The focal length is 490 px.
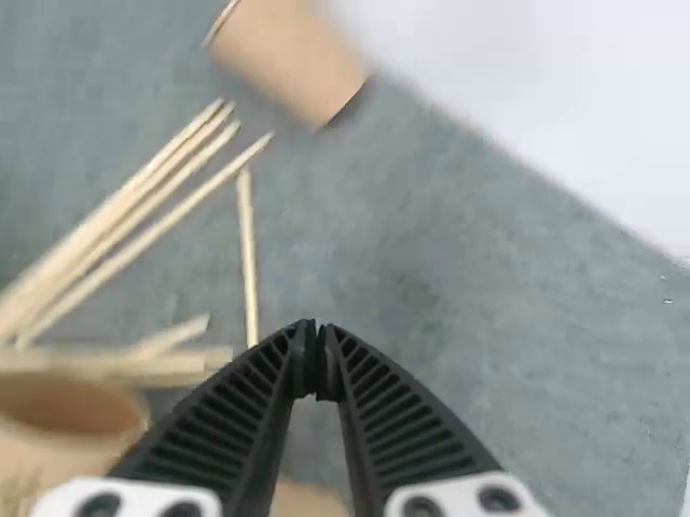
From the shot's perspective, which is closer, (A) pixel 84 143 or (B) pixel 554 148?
(A) pixel 84 143

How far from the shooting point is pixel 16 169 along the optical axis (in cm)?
27.1

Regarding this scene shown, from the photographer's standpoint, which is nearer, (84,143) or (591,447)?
(84,143)

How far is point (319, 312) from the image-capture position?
0.326m

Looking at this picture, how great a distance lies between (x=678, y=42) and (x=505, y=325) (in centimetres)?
22.0

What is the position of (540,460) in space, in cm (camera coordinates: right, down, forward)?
(15.2, 15.7, 37.6)

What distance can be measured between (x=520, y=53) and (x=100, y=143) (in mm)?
287

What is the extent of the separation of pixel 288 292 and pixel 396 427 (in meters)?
0.230

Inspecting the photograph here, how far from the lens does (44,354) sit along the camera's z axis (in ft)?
0.847

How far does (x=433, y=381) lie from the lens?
350 millimetres

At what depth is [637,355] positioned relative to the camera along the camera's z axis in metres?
0.434

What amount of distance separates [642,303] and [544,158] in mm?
162

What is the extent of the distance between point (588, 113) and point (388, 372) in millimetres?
345

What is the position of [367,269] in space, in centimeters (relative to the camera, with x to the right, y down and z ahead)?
(1.9, 1.1, 34.4)

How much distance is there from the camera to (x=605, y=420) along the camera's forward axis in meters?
0.408

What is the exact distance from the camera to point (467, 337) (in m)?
0.367

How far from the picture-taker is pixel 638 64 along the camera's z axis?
327 mm

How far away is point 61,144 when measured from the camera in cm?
28.1

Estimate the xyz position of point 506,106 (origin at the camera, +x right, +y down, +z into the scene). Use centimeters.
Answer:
(13.2, -11.8, 39.1)

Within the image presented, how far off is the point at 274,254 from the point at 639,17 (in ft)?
0.890
